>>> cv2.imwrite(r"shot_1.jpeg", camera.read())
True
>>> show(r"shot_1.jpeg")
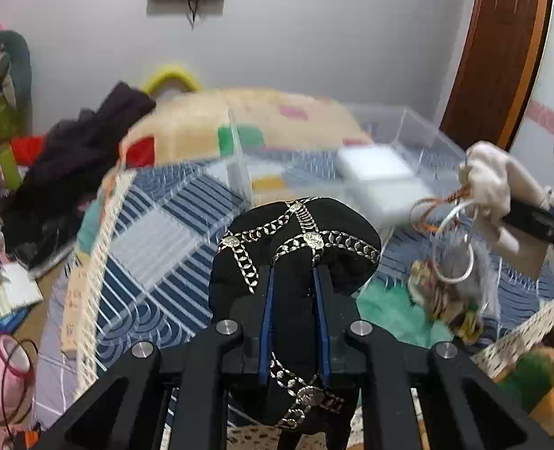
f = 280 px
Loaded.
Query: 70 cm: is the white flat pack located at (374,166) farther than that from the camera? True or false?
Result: false
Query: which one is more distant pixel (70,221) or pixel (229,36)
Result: pixel (229,36)
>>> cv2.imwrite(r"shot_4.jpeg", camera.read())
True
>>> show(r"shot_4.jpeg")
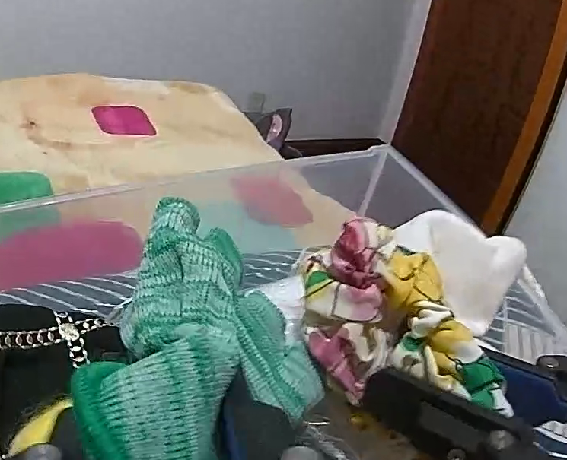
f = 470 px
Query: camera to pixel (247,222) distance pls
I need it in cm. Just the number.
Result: 24.1
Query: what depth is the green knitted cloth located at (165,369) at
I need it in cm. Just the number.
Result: 9.3
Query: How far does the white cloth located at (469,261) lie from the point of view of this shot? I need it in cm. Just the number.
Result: 18.8
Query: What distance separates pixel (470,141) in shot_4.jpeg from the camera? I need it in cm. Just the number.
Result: 197.8
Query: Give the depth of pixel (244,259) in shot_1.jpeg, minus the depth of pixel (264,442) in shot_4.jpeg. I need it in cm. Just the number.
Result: 5.0
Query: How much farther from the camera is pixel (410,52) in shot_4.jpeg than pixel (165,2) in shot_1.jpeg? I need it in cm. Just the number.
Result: 115.4
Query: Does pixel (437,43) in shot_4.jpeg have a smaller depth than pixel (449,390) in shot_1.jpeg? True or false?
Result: false
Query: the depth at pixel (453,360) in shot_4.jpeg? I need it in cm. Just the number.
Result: 13.2
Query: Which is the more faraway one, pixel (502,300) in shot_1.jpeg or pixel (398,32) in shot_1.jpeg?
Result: pixel (398,32) in shot_1.jpeg
